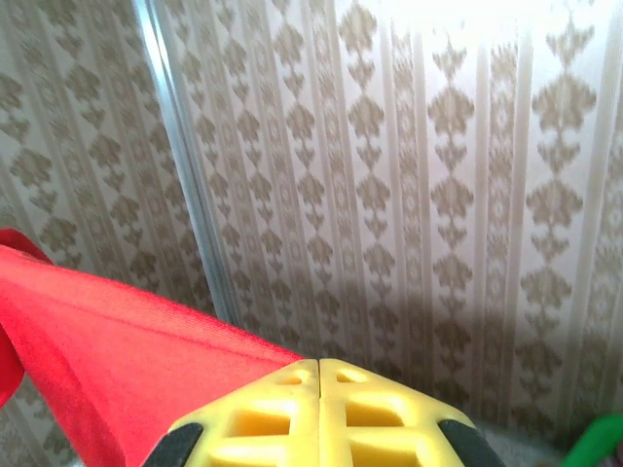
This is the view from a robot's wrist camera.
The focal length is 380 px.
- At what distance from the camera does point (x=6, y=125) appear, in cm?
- Depth: 66.3 cm.
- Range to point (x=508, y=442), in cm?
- Roughly 66.4 cm.
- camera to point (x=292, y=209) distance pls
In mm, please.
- The depth is 826 mm.
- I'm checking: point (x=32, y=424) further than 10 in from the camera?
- yes
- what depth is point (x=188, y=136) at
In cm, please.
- 92.1 cm or so.
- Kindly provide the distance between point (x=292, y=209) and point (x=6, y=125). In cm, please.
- The distance is about 54.0 cm.
